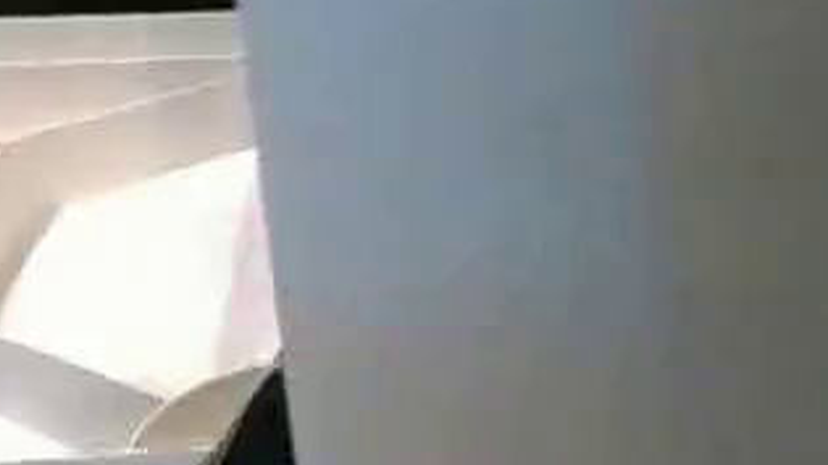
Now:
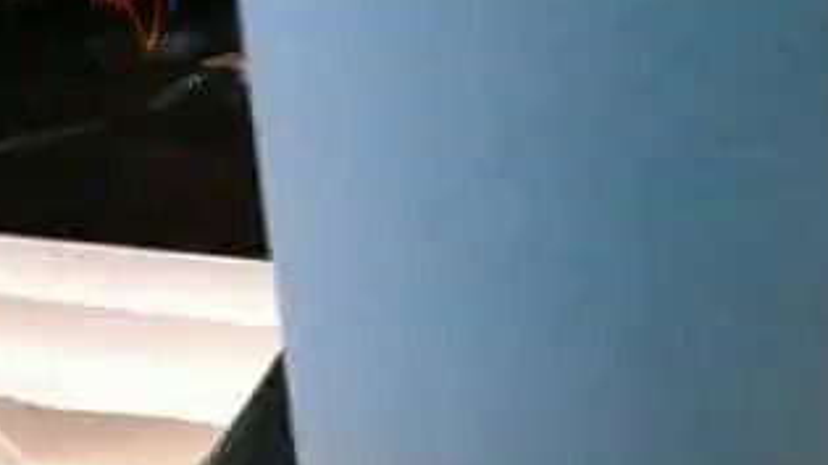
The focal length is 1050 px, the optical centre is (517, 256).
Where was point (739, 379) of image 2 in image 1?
out of view
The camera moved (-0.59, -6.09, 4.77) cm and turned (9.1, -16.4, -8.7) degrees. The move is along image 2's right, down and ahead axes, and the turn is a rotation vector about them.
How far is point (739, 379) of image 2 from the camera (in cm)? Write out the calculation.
In image 1: out of view, so can't triangulate
Depth by eye ≈ 5.1 cm
